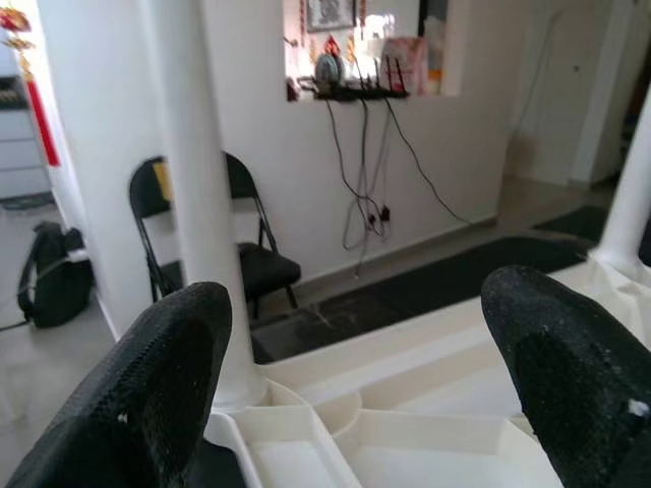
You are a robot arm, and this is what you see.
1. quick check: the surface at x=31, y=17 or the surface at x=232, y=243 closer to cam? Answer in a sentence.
Out of the surface at x=31, y=17 and the surface at x=232, y=243, closest to the camera is the surface at x=232, y=243.
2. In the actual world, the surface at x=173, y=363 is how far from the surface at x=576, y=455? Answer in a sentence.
A straight line from the surface at x=173, y=363 to the surface at x=576, y=455 would be 6.9 cm long.
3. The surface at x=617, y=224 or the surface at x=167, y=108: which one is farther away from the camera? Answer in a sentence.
Comparing the surface at x=167, y=108 and the surface at x=617, y=224, the more distant object is the surface at x=617, y=224.
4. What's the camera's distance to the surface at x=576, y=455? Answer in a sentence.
Looking through the camera, the surface at x=576, y=455 is about 6.8 cm away.
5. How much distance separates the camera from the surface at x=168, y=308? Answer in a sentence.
From where the picture was taken, the surface at x=168, y=308 is about 7.7 cm away.
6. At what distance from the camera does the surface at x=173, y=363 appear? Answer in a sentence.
The surface at x=173, y=363 has a depth from the camera of 7.0 cm.
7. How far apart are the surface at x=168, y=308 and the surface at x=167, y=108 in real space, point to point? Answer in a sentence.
The distance from the surface at x=168, y=308 to the surface at x=167, y=108 is 17.9 cm.
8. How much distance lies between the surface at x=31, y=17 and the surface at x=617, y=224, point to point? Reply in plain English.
Straight-line distance, the surface at x=31, y=17 to the surface at x=617, y=224: 130.9 cm.
